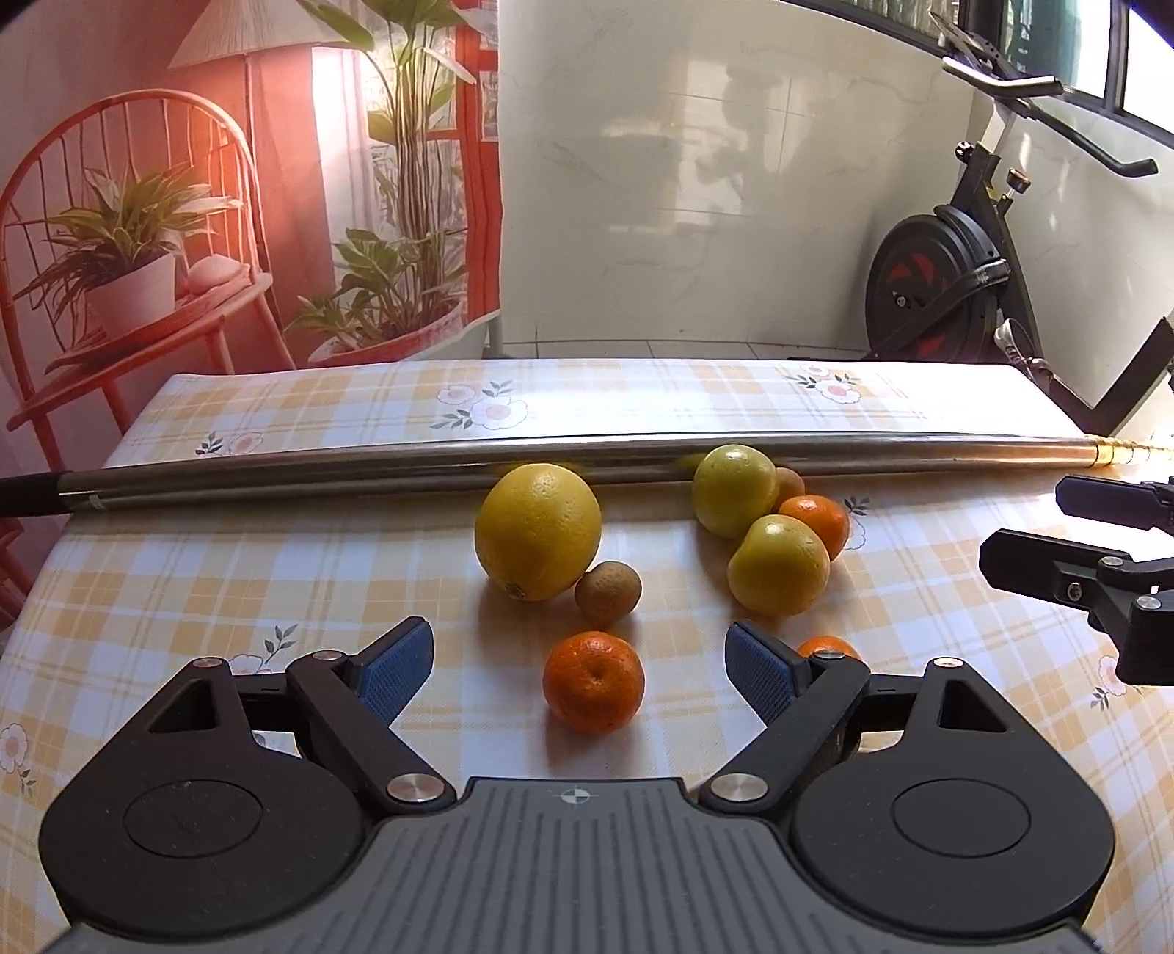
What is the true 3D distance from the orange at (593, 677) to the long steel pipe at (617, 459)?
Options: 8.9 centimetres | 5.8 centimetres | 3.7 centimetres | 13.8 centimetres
13.8 centimetres
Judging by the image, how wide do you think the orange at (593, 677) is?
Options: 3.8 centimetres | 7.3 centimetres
3.8 centimetres
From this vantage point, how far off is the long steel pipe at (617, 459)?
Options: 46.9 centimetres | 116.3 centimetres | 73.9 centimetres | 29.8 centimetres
29.8 centimetres
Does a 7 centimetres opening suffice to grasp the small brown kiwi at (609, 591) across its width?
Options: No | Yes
Yes
